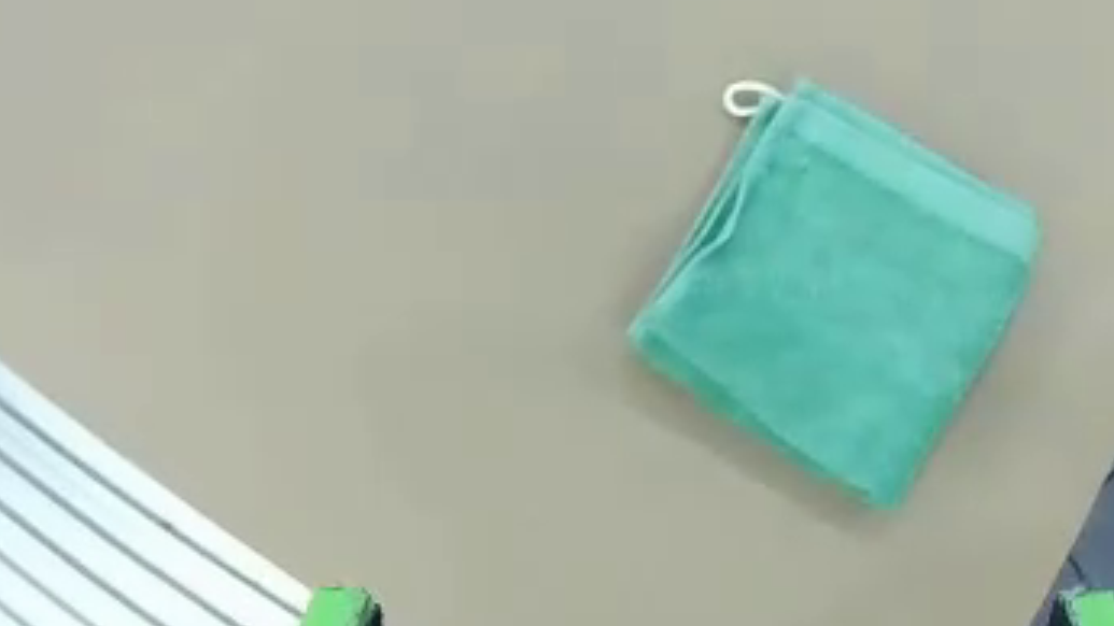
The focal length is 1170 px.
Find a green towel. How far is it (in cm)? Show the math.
Location: (837, 298)
Edges: (757, 433), (923, 148)
Apparent size = √((923 - 757)² + (433 - 148)²) = 330 px
True size ≈ 18.0 cm
Distance = focal length · true size / apparent size = 1170 · 18.0 / 330 = 63.8 cm
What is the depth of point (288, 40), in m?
0.63
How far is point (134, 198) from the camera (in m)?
0.60
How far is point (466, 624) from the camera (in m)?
0.58
